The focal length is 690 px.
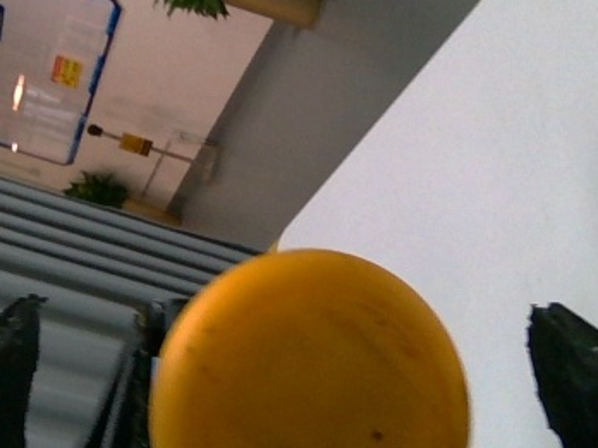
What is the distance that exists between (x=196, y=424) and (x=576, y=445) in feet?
0.162

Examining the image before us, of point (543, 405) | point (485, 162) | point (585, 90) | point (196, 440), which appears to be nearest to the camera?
point (196, 440)

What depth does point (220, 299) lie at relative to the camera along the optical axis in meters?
0.082

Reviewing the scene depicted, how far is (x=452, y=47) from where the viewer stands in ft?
1.938

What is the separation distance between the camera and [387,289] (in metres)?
0.085

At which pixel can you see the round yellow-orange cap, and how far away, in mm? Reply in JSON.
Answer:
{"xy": [306, 405], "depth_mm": 81}

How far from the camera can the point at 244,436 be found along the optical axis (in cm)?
7.9

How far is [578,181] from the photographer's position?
0.411m

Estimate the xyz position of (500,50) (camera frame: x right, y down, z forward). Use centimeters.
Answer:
(14.9, -13.0, 52.1)

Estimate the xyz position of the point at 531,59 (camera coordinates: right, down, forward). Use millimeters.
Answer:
(159, -114, 482)

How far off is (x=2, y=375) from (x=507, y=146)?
444 millimetres

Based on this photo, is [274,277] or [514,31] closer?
[274,277]

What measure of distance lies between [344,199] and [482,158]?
238 millimetres

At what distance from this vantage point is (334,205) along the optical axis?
2.458 ft

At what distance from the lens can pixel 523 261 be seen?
437mm

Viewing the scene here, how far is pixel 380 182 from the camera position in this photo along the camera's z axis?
2.153 ft

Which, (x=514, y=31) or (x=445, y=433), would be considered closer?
(x=445, y=433)

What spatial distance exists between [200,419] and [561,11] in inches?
18.08
